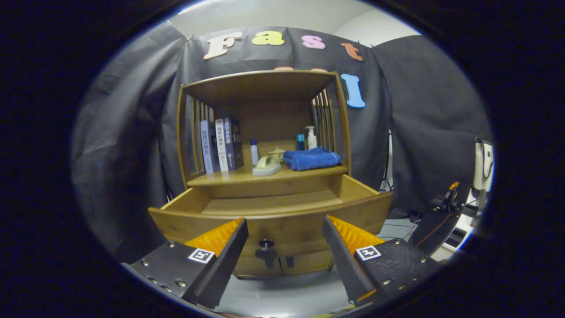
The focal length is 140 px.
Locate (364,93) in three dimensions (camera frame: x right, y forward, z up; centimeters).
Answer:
(56.8, 79.9, 58.7)

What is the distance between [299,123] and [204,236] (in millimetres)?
742

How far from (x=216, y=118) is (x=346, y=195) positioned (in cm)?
73.9

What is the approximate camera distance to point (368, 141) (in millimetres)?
843

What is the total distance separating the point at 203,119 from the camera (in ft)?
1.730

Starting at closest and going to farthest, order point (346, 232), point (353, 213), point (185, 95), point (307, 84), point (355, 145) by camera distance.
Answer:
point (346, 232)
point (353, 213)
point (185, 95)
point (307, 84)
point (355, 145)

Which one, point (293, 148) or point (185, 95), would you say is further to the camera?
point (293, 148)

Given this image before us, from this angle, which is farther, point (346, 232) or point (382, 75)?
point (382, 75)

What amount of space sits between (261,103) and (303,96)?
0.225 m

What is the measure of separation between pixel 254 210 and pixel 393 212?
134.0 centimetres

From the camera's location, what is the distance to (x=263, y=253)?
21.2cm

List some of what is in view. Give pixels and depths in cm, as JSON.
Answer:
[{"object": "dark knob", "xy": [266, 243], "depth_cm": 21.3}, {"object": "small lidded pot", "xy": [277, 153], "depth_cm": 63.1}, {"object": "folded blue towel", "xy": [311, 158], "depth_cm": 45.9}, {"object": "countertop", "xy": [229, 179], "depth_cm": 42.3}, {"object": "blue cap", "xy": [254, 142], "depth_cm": 63.7}, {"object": "white pump bottle", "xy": [311, 137], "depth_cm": 67.3}]

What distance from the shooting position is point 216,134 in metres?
0.544

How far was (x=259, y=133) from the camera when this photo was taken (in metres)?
0.724

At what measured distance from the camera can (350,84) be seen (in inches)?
30.33

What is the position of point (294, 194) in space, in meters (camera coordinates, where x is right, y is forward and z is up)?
(0.036, 0.557, -0.130)

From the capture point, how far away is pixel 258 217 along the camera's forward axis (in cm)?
20.3

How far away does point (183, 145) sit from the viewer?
1.214ft
